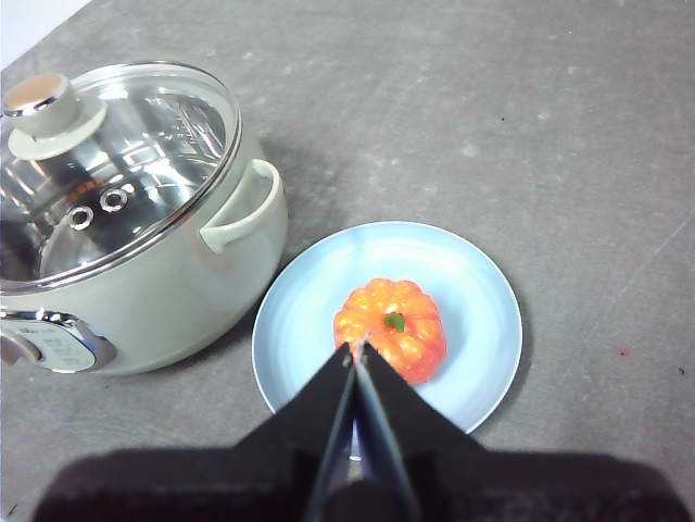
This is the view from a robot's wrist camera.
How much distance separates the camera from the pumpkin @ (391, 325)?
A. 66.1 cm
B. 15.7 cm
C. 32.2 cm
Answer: C.
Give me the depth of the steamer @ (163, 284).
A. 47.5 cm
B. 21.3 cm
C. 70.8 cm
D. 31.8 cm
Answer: D.
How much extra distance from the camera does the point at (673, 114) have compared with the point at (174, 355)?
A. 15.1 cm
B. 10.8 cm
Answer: B.
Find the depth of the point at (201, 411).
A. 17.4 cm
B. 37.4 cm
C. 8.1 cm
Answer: B.
